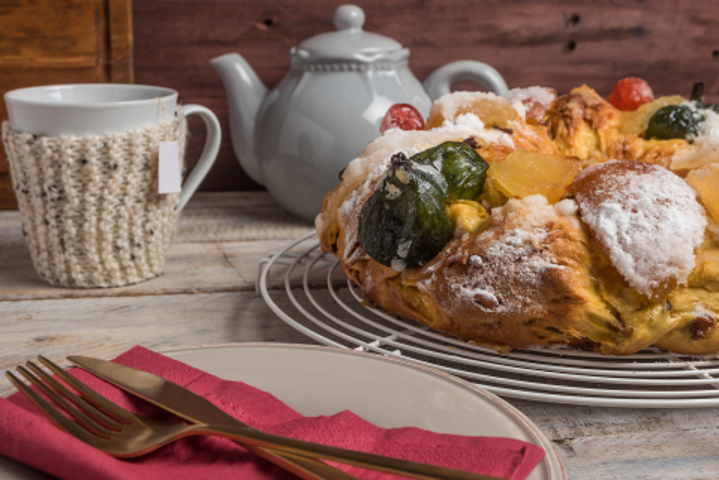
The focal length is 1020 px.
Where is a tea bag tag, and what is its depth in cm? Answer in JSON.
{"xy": [170, 168], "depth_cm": 52.5}
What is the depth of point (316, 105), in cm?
63.7
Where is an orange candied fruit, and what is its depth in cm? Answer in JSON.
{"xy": [535, 174], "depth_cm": 44.8}
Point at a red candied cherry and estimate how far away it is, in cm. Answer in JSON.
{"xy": [402, 119], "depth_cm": 52.7}
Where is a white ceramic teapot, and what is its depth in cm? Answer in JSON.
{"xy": [328, 107], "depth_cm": 63.5}
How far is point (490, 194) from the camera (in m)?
0.46
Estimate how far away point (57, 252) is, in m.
0.52
